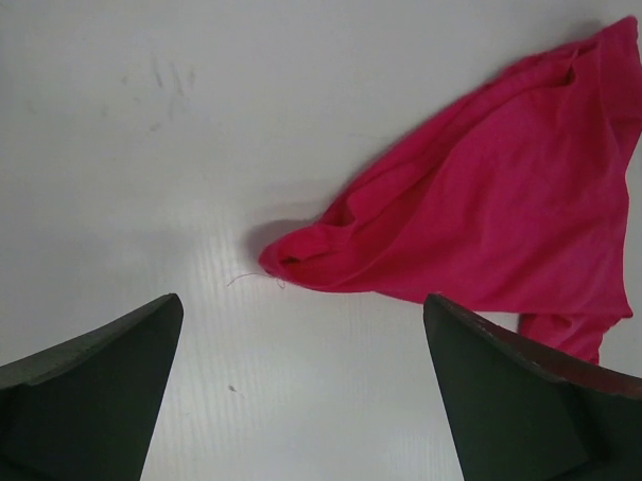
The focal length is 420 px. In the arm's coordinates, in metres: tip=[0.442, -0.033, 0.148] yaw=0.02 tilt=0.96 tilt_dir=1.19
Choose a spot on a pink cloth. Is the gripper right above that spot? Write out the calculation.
Pink cloth: at (495, 210)
Where the gripper would land: (199, 277)
Offset right in the picture ≈ 0.278 m
Offset up in the picture ≈ 0.053 m
Picture right, in the arm's axes = (cos(yaw), sin(yaw)) = (cos(0.02), sin(0.02)) = (1.000, 0.020)
Picture up, in the arm's axes = (-sin(yaw), cos(yaw)) = (-0.020, 1.000)
Move = offset right · picture right + offset up · picture up = 0.278 · (1.000, 0.020) + 0.053 · (-0.020, 1.000) = (0.277, 0.059) m
New position = tip + move = (0.442, -0.033) + (0.277, 0.059) = (0.719, 0.026) m
Distance to move = √(0.277² + 0.059²) = 0.283 m
Lined up (within 0.02 m)? 0.283 ≥ 0.02, so no
